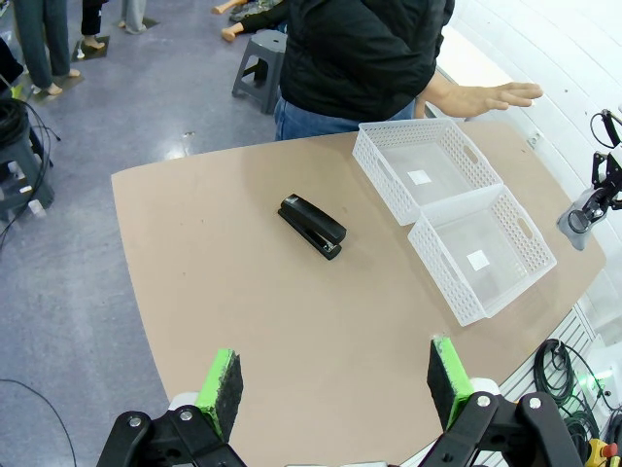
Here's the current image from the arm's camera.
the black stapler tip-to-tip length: 0.115 metres
